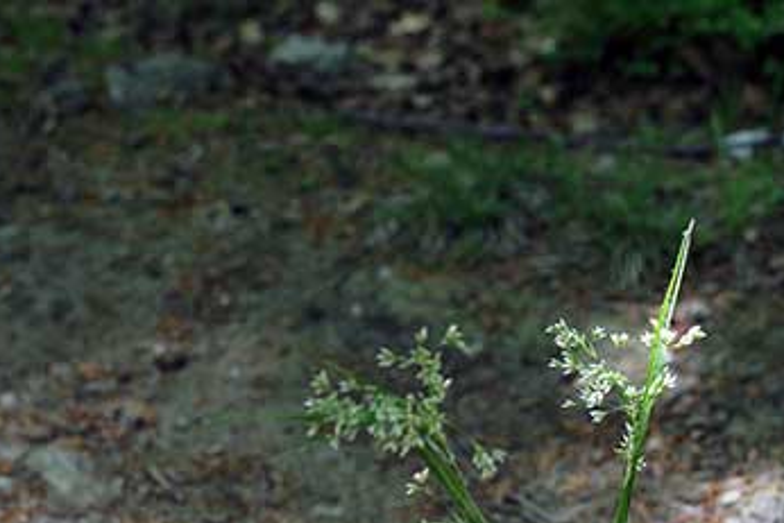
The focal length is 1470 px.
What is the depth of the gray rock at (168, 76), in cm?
434.0
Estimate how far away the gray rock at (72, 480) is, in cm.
310.4
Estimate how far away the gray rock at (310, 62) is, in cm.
448.0
